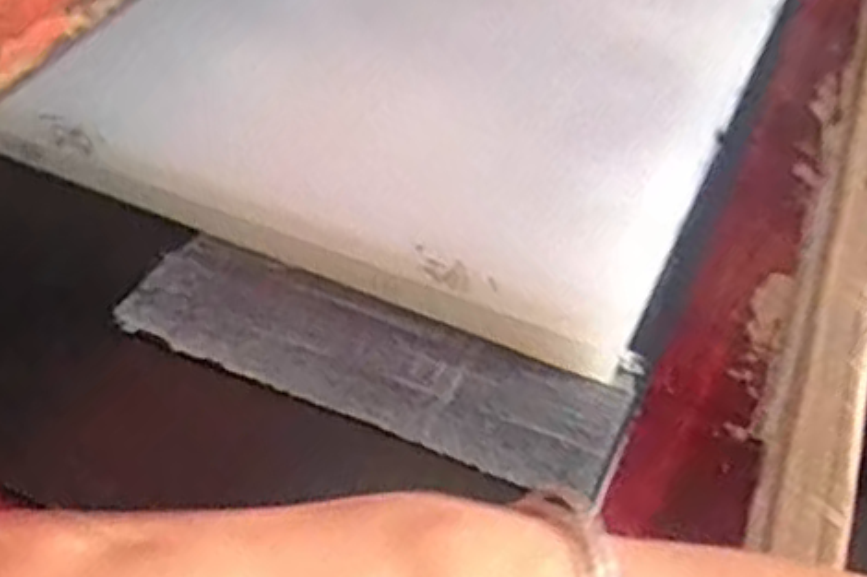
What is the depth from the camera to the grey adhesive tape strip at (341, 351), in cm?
50.5
